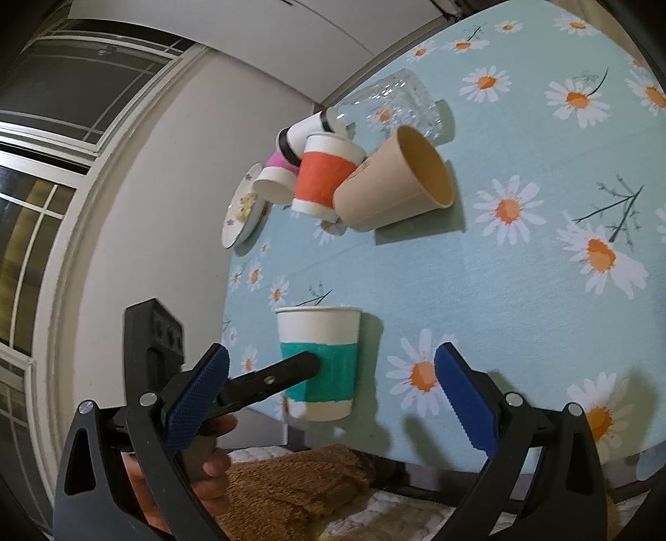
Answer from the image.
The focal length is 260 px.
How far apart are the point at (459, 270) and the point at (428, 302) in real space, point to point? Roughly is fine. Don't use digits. Three centimetres
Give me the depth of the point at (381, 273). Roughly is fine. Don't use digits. Twenty-two centimetres
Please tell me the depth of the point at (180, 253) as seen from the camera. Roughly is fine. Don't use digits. Seventy-three centimetres
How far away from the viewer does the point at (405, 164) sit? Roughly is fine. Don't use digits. Fifteen centimetres
